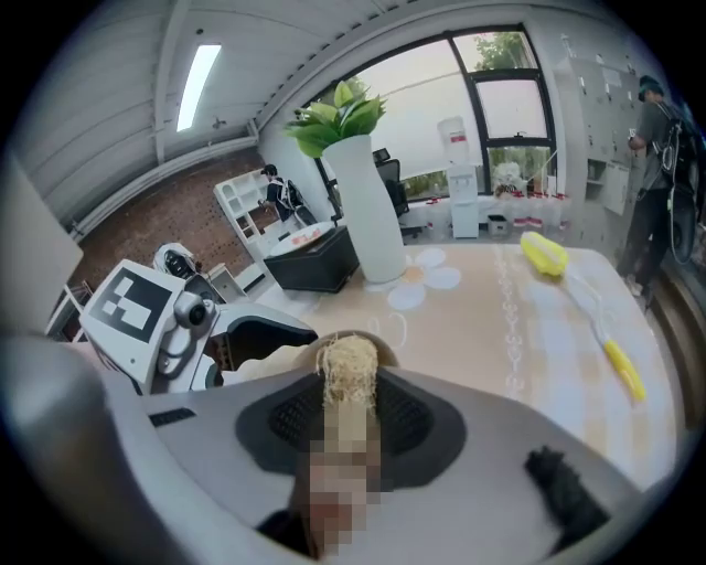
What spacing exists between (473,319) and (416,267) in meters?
0.15

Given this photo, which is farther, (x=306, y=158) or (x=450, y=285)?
(x=306, y=158)

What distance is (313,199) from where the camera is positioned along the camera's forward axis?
3.17 meters

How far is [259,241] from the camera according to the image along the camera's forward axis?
267.0cm

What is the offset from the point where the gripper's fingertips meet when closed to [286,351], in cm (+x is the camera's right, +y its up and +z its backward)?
(-11.1, -6.0, -14.9)

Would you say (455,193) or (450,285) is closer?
(450,285)

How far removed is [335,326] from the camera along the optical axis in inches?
10.42

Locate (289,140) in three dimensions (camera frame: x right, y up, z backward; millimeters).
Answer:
(-1271, 2734, -2450)

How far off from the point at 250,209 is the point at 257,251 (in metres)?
0.88

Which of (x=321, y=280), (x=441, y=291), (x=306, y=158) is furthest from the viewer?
(x=306, y=158)

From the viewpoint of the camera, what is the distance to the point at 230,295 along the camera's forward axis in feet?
8.03

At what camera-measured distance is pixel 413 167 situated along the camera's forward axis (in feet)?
7.00

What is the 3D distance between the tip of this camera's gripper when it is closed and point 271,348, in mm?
123

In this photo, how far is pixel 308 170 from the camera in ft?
9.07

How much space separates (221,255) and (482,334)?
3674 mm

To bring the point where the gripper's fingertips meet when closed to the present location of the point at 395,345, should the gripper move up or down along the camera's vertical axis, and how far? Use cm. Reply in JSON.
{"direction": "down", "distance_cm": 2.6}

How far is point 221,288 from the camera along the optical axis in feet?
7.63

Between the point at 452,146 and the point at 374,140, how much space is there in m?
1.32

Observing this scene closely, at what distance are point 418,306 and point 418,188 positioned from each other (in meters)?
2.72

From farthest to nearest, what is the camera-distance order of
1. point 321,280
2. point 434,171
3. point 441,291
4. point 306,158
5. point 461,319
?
point 306,158, point 434,171, point 321,280, point 441,291, point 461,319

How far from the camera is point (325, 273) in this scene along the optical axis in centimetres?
30.3

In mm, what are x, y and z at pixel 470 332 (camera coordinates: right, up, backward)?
(140, -59, -176)

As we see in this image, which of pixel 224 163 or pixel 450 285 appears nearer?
pixel 450 285

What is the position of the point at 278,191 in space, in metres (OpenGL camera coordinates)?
(-1.201, 1.433, -2.230)

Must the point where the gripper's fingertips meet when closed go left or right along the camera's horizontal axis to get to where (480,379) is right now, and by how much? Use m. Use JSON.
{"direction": "right", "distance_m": 0.134}

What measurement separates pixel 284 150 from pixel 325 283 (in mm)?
3794

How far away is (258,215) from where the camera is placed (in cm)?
293.7
